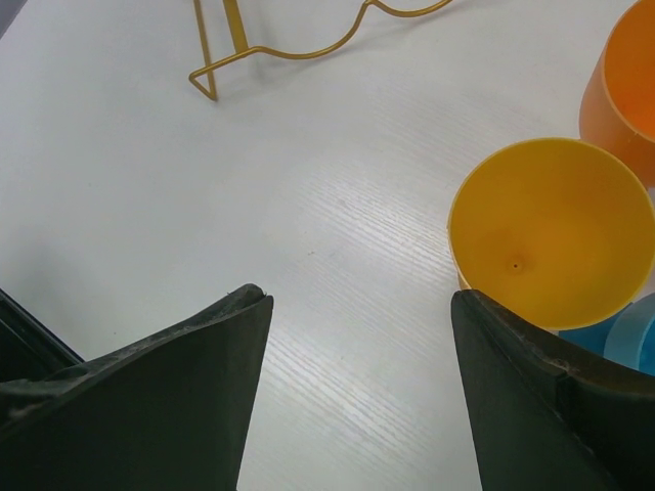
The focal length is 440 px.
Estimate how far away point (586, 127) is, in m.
0.229
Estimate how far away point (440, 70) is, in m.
0.384
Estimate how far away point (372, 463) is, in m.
0.338
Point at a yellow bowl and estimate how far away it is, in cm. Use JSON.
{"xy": [556, 235], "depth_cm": 23.3}
